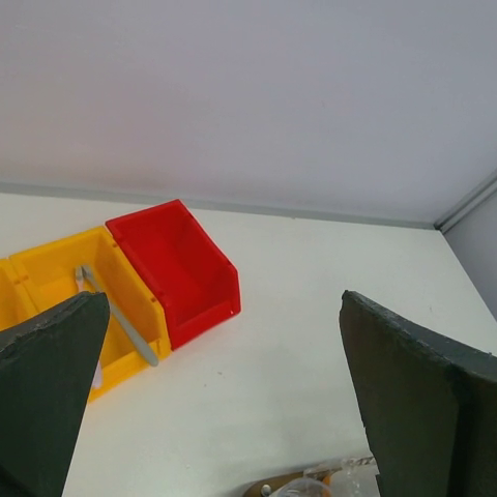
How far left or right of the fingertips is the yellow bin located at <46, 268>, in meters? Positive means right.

-0.213

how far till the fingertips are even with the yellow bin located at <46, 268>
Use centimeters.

21.2

